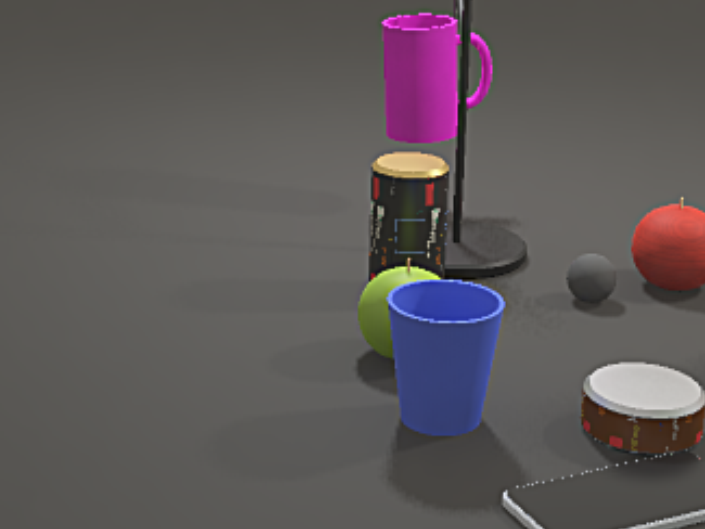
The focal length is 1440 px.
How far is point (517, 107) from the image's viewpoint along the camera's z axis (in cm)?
191.1

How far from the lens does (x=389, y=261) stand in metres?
1.224

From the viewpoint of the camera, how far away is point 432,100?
1.397 m

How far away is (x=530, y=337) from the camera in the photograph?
1.185 m

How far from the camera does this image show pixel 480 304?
103.9 centimetres

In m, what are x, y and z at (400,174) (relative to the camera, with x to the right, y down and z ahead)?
(0.040, -0.075, 1.195)

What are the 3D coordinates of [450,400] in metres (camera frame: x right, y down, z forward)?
(0.068, 0.093, 1.003)

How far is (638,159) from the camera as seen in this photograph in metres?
1.689

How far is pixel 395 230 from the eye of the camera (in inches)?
47.71

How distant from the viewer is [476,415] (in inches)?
40.25

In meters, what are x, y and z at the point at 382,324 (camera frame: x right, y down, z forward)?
(0.023, 0.045, 1.100)

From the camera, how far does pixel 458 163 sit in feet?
4.362

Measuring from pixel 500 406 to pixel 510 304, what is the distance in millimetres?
202
